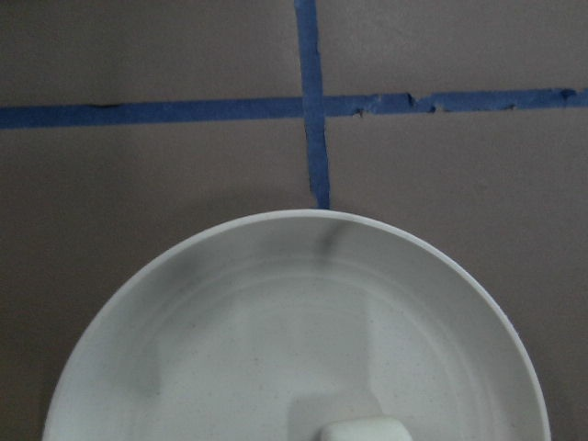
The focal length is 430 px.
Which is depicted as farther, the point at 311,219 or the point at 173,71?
the point at 173,71

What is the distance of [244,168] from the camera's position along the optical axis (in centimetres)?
19.8

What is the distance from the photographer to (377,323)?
7.67 inches

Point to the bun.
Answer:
[363, 428]

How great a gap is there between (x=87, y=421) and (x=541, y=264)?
214mm

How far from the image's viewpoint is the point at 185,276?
0.177 meters

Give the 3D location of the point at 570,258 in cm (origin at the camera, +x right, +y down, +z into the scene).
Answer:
(13.5, 1.8, 20.9)

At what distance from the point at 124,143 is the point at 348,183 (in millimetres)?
105

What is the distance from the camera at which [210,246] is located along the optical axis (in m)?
0.173

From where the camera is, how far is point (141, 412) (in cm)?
18.0

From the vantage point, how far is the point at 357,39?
207 millimetres

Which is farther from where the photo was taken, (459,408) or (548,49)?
(548,49)

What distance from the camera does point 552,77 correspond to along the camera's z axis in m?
0.215

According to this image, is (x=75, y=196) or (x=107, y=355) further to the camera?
(x=75, y=196)

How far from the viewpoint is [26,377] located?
184 millimetres

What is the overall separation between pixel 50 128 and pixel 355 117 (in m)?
0.140

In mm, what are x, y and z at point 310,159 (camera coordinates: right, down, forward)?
(7, -30, 201)

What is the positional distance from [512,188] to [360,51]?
100 millimetres
